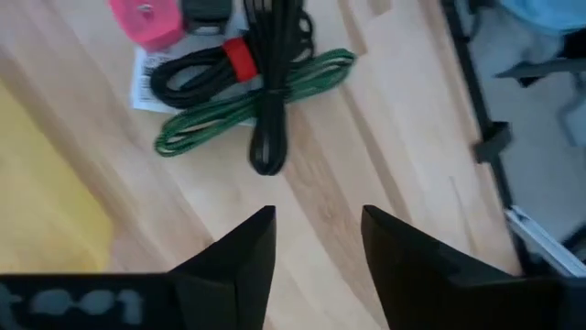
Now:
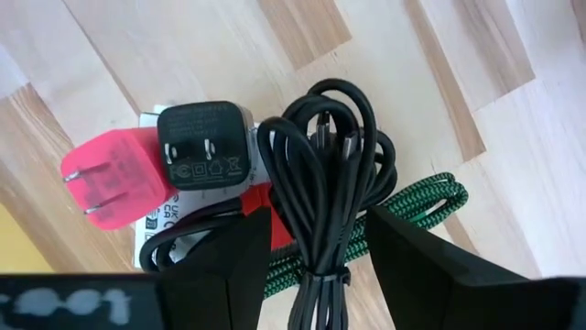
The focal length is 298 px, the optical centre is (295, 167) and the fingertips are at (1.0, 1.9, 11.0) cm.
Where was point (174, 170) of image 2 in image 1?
[189, 3]
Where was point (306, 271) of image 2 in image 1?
[262, 91]
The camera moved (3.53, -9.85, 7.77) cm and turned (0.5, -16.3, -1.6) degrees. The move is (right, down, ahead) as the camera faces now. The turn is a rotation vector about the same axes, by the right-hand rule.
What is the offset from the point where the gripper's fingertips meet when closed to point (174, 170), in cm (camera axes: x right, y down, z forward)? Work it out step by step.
In image 1: (189, 3)
Lens distortion: small
Without the rotation = (189, 3) rotated by (-0.5, 16.3, 1.6) degrees = (282, 14)
Parallax in y = 14 − 170 = -156 px
Pixels from centre = 14 − 167 = -153 px
Depth = (focal length × move down − pixels from centre × move ahead) ÷ parallax = (298 × (-9.85) − (-153) × 7.77) ÷ (-156) = (-2935.3 − (-1188.81)) ÷ (-156) = -1746.49 ÷ (-156) = 11.2 cm
Right of the camera = (x − centre x) × depth ÷ focal length = (174 − 295) × 11.2 ÷ 298 = -4.5 cm
Down from the camera = (y − centre y) × depth ÷ focal length = (170 − 167) × 11.2 ÷ 298 = 0.1 cm
Offset = (right, down, depth) − fingertips = (-4.5, 0.1, 11.2) − (1.0, 1.9, 11.0) = (-5.5, -1.8, 0.2) cm
Would closing now pinch that exact spot? no
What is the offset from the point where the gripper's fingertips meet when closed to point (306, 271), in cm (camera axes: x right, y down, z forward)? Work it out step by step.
In image 1: (262, 91)
Lens distortion: small
Without the rotation = (262, 91) rotated by (-0.5, 16.3, 1.6) degrees = (350, 93)
Parallax in y = 93 − 271 = -178 px
Pixels from centre = 93 − 167 = -74 px
Depth = (focal length × move down − pixels from centre × move ahead) ÷ parallax = (298 × (-9.85) − (-74) × 7.77) ÷ (-178) = (-2935.3 − (-574.98)) ÷ (-178) = -2360.32 ÷ (-178) = 13.3 cm
Right of the camera = (x − centre x) × depth ÷ focal length = (306 − 295) × 13.3 ÷ 298 = 0.5 cm
Down from the camera = (y − centre y) × depth ÷ focal length = (271 − 167) × 13.3 ÷ 298 = 4.6 cm
Offset = (right, down, depth) − fingertips = (0.5, 4.6, 13.3) − (1.0, 1.9, 11.0) = (-0.5, 2.7, 2.3) cm
Would closing now pinch that exact spot? no
